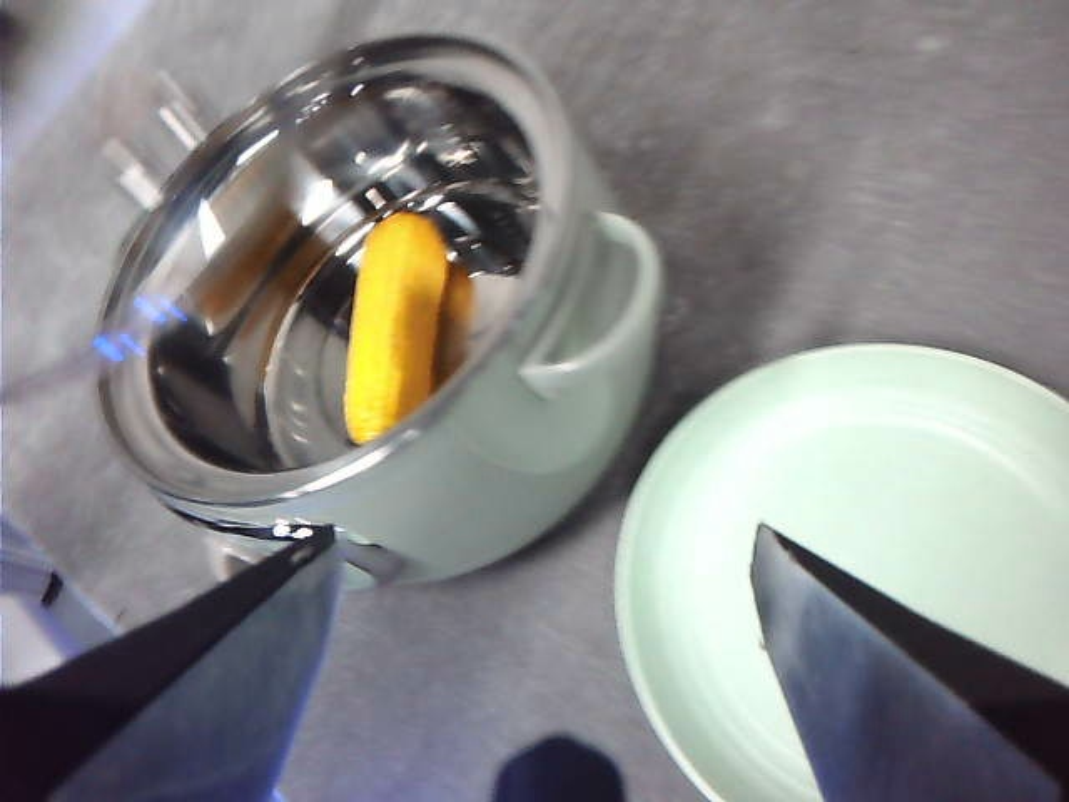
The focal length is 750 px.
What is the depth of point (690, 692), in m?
0.311
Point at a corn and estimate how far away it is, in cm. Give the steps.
Position in the image: (403, 276)
Edge pixels: (350, 323), (437, 334)
Apparent size = √((437 − 350)² + (334 − 323)²) = 88 px
Real size ≈ 4.2 cm
Distance from the camera = focal length × real size / apparent size = 750 × 4.2 / 88 = 35.8 cm
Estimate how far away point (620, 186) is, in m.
0.461
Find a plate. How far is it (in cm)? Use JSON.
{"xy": [911, 463], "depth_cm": 31.9}
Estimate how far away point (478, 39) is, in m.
0.345
